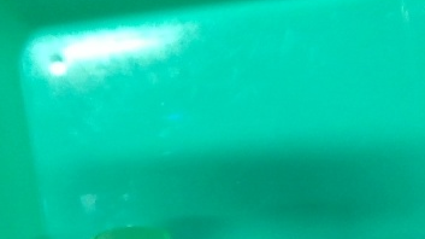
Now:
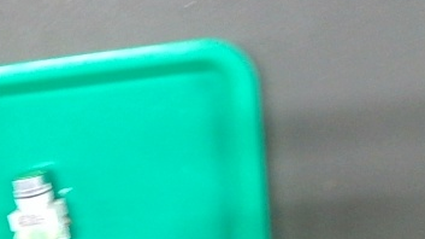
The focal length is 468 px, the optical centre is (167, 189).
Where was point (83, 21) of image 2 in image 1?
out of view
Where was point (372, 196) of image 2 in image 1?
out of view
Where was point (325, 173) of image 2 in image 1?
out of view
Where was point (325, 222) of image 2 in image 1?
out of view
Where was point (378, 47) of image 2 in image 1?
out of view
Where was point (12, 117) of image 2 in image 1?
[135, 68]
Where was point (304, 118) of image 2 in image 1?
out of view
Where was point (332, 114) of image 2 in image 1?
out of view
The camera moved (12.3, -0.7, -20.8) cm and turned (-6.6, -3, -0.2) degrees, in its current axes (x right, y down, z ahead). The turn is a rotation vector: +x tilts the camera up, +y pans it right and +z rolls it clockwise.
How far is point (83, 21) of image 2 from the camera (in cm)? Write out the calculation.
Same point in image 1: out of view, so can't triangulate
Depth by eye ≈ 35.3 cm
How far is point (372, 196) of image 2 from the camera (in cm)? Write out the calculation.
Same point in image 1: out of view, so can't triangulate
Depth by eye ≈ 37.4 cm
